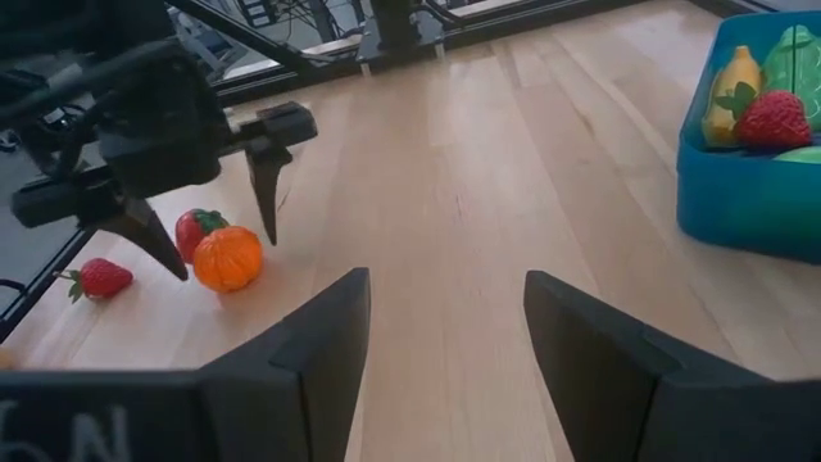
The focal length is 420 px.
If this photo were flipped left to right, would the red strawberry at (772, 118) appear to the right or left of the green cap at (196, 229)?
A: right
B: left
Answer: B: left
If tape were laid horizontally from the left edge of the picture, which would it reach using less tape, the green cap at (196, 229) or the red strawberry at (772, 118)?
A: the green cap
B: the red strawberry
Answer: A: the green cap
